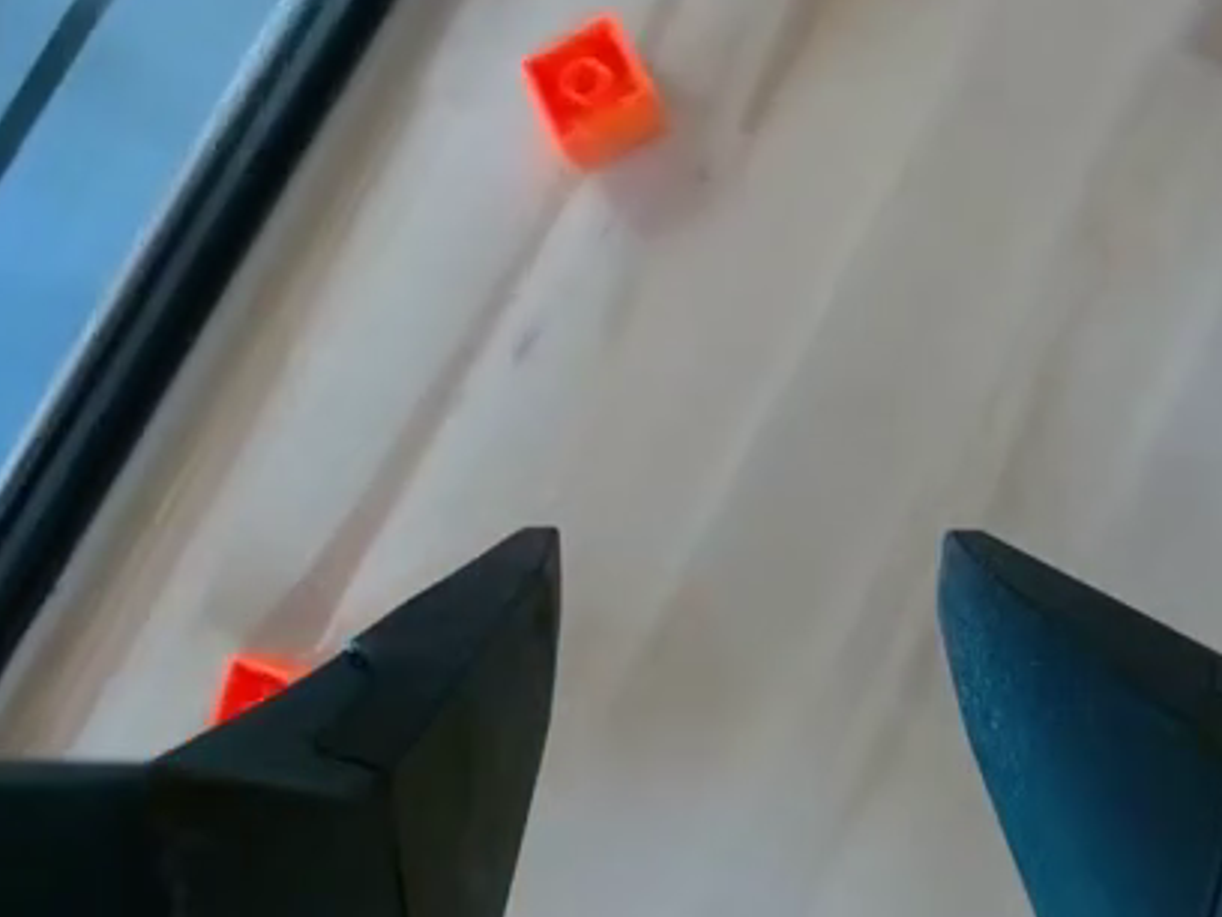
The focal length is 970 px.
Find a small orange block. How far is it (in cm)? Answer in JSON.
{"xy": [585, 91], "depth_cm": 28.1}
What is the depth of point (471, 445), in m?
0.28
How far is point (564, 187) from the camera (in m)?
0.29
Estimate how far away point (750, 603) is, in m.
0.26
